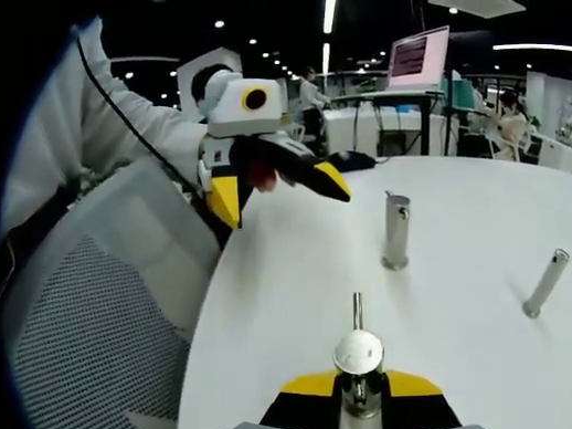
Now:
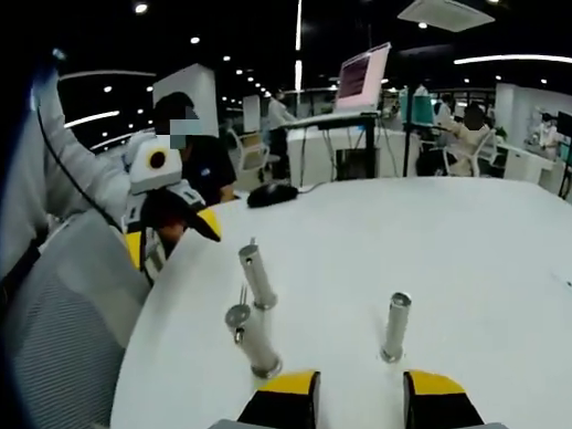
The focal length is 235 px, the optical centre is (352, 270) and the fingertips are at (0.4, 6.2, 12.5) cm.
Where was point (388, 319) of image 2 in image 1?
[543, 273]
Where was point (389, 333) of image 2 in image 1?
[539, 288]
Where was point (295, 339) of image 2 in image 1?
[440, 299]
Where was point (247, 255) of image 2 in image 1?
[402, 205]
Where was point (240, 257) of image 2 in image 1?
[390, 206]
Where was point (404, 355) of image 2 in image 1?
[538, 312]
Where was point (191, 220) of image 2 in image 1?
[297, 174]
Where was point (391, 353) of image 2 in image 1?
[533, 308]
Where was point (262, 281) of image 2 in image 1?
[403, 239]
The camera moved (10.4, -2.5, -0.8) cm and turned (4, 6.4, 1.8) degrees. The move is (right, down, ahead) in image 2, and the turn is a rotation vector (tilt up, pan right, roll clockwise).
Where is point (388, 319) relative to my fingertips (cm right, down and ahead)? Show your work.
Same point in image 1: (543, 273)
Lens distortion: too large to triangulate
Depth by eye ≈ 15.8 cm
Right of the camera = (x - centre x) * depth / focal length = (388 - 352) * 15.8 / 235 = 2.4 cm
Down from the camera = (y - centre y) * depth / focal length = (319 - 270) * 15.8 / 235 = 3.3 cm
Offset = (right, down, depth) - fingertips = (2.4, 3.3, 15.8) - (0.4, 6.2, 12.5) = (2.0, -2.9, 3.3) cm
Between the fingers? no
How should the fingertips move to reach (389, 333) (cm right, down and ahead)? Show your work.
Same point in image 1: (539, 288)
Lens distortion: too large to triangulate
Depth by eye ≈ 16.1 cm
Right of the camera ≈ 2.6 cm
Down from the camera ≈ 4.5 cm
Offset = (right, down, depth) - fingertips = (2.6, 4.5, 16.1) - (0.4, 6.2, 12.5) = (2.2, -1.7, 3.6) cm
Between the fingers? no
